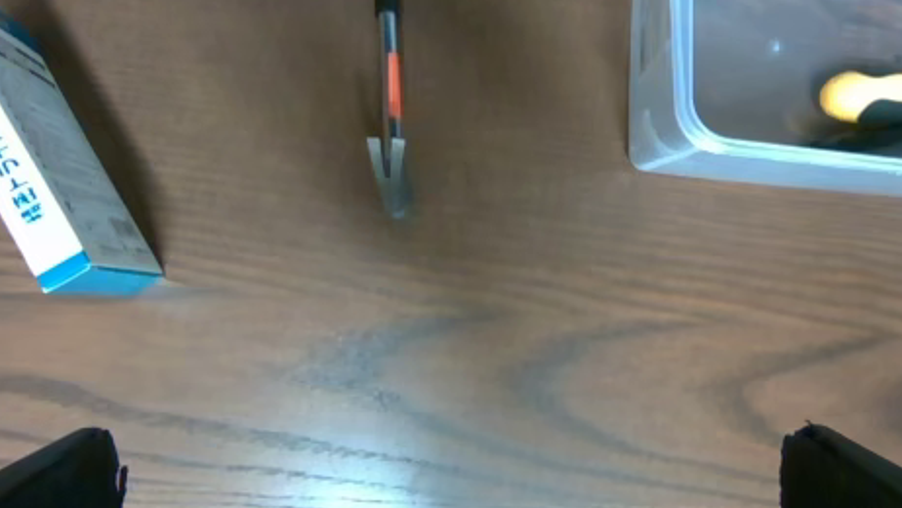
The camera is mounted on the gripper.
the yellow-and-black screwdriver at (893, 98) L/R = Right
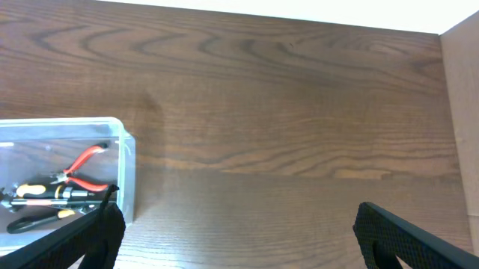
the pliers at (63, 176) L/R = Left
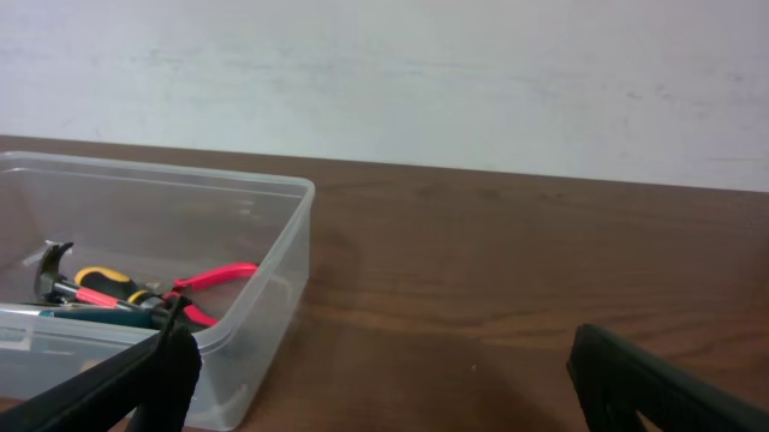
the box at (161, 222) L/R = Left
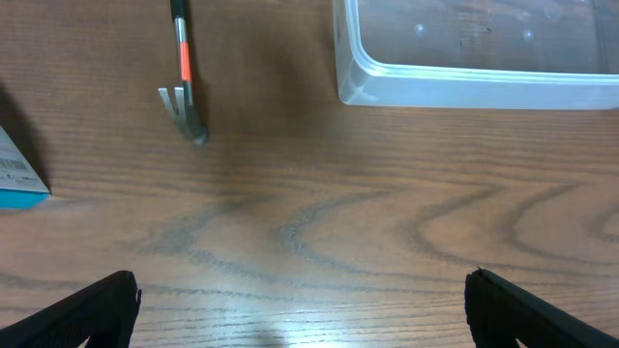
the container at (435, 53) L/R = Right
